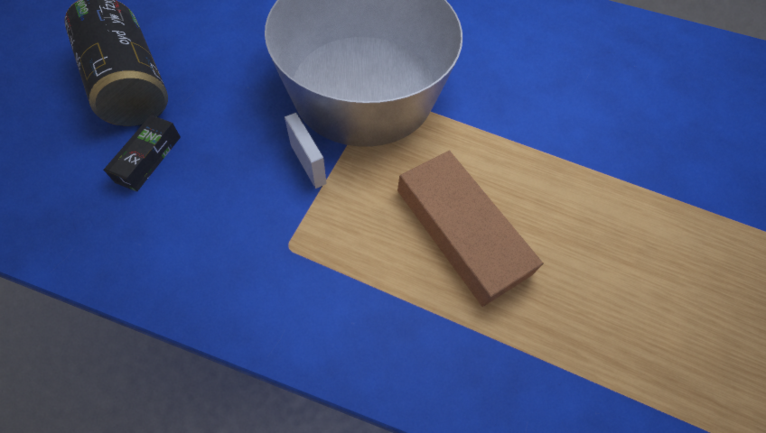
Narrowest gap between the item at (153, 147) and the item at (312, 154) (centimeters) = 10.9
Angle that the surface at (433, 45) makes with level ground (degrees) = 79
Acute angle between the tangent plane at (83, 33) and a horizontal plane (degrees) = 24
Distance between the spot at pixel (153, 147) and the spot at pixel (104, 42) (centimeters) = 10.5
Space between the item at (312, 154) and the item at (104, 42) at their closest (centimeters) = 12.5
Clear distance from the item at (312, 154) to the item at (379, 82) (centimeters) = 1.0
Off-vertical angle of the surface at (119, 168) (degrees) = 90
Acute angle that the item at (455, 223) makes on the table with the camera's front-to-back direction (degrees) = 37
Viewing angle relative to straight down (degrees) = 29
